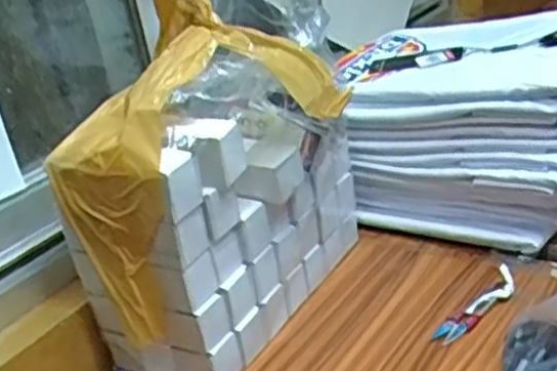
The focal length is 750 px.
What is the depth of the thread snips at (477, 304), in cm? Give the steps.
Endpoints: (507, 266), (434, 341)
Physical size ≈ 10.0 cm
Size in pixels = √((507 − 434)² + (341 − 266)²) = 105 px
Distance from the camera = focal length × physical size ÷ size in pixels = 750 × 10.0 ÷ 105 = 71.4 cm
